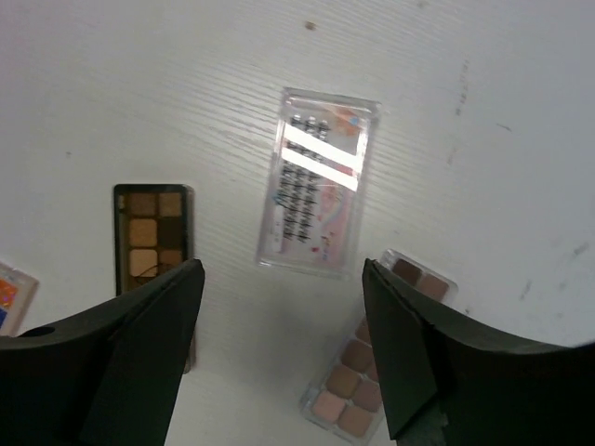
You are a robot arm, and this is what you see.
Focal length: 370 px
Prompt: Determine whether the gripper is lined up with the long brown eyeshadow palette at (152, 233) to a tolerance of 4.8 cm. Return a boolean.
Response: False

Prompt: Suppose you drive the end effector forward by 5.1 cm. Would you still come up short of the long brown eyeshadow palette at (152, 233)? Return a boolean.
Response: True

